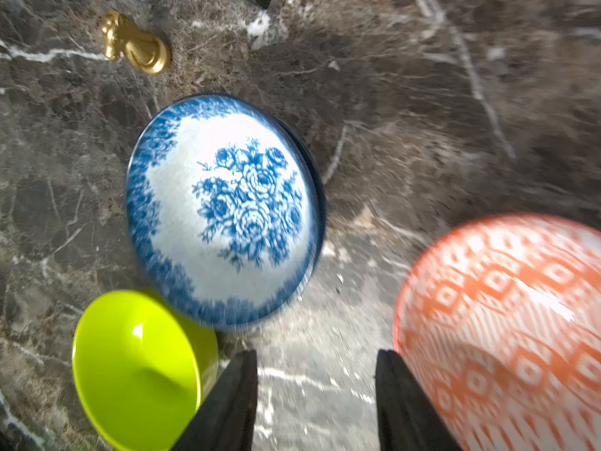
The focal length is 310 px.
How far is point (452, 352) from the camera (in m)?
0.178
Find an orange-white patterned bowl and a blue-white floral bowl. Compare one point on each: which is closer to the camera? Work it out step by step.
Orange-white patterned bowl: at (541, 336), depth ≈ 17.4 cm
Blue-white floral bowl: at (226, 204), depth ≈ 21.3 cm
Depths: 17.4 < 21.3
Answer: orange-white patterned bowl
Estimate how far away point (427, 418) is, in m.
0.066
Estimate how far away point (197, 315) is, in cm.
17.9
